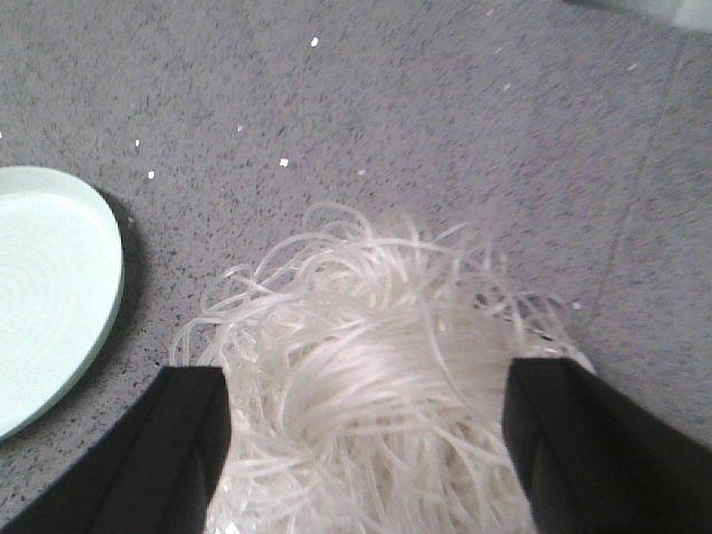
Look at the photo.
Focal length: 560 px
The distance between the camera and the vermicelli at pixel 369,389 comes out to 189 mm.
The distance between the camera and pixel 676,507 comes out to 68 mm.
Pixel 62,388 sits 283 mm from the camera.
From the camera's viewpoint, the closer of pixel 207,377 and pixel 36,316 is pixel 207,377.
